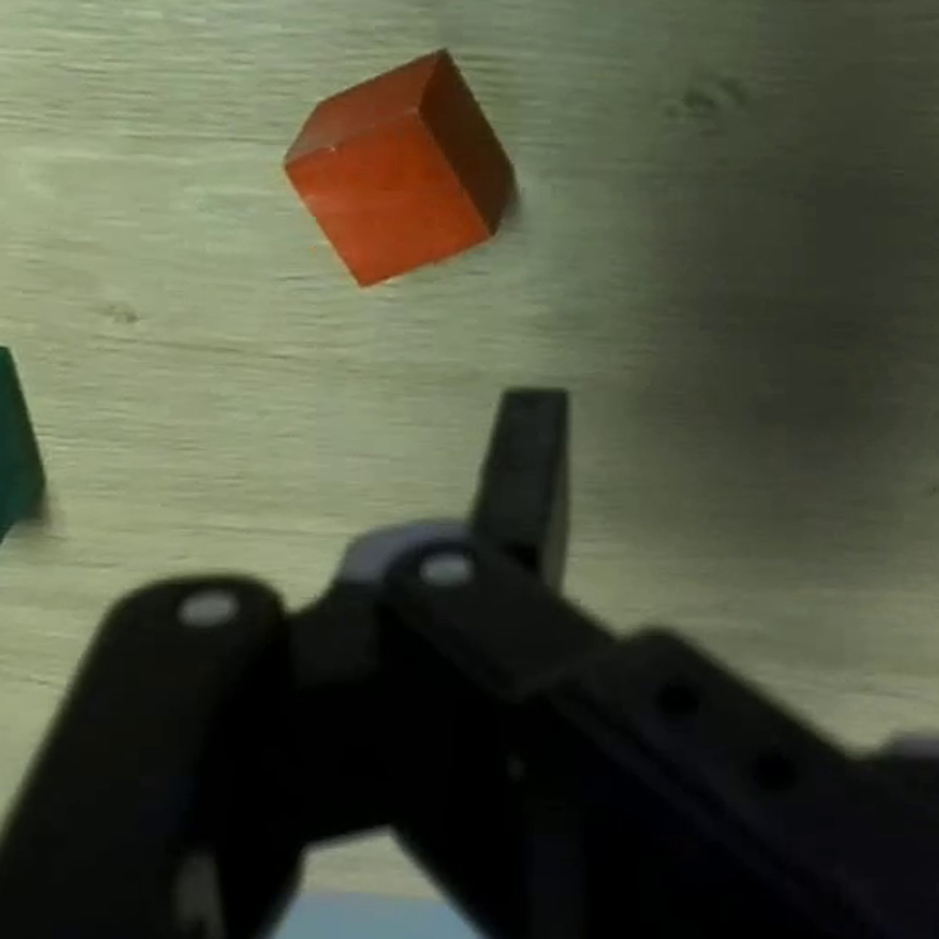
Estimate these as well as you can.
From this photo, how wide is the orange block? about 50 millimeters
